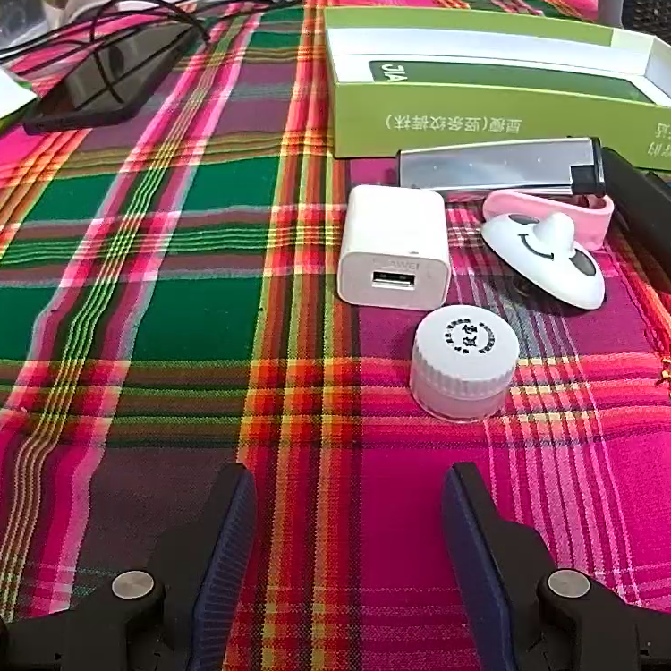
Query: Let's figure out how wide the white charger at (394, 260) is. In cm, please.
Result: Looks like 3.1 cm.
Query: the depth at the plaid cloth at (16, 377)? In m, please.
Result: Estimated at 0.149 m.
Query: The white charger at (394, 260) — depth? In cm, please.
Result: Around 15.6 cm.
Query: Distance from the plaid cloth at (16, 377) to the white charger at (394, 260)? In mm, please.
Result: Straight line: 121 mm.
